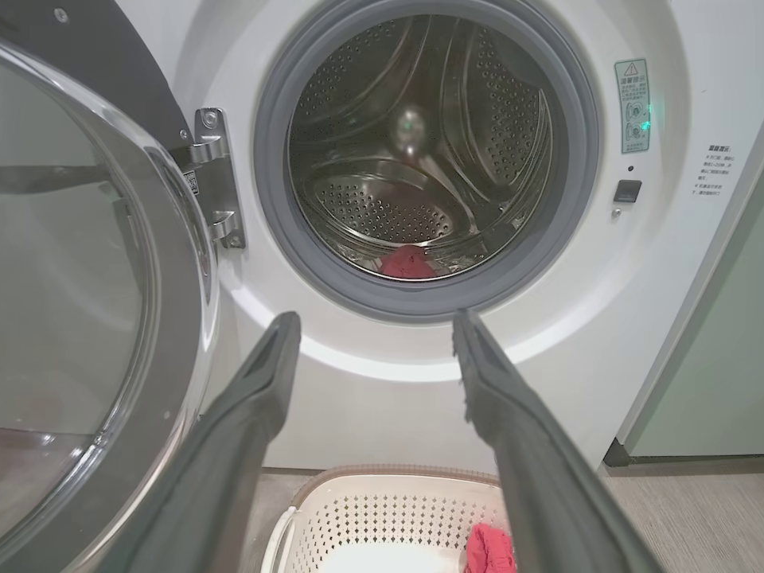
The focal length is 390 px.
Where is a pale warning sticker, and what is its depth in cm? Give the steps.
Pixel: (631, 105)
Edges: (630, 60), (638, 152)
Apparent span = sqrt((638 - 630)^2 + (152 - 60)^2) = 92 px
Real span ≈ 8.2 cm
Depth = focal length * real span / apparent span = 390 * 8.2 / 92 = 34.8 cm
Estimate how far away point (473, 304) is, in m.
0.465
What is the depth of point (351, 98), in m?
0.699
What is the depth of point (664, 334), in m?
0.455
